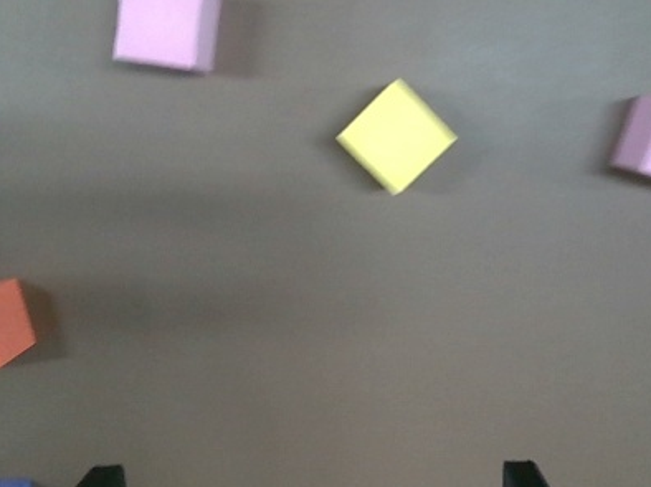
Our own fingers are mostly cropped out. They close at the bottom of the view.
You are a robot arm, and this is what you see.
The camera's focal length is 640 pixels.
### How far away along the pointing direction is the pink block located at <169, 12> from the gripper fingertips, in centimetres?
32.7 cm

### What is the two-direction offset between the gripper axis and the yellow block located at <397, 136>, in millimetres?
43 mm to the right, 99 mm up

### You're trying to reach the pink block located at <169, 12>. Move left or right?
Left

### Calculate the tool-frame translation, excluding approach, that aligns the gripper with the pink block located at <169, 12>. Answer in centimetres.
12.5 cm to the left, 18.9 cm up

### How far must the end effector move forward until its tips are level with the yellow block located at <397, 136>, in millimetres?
329 mm

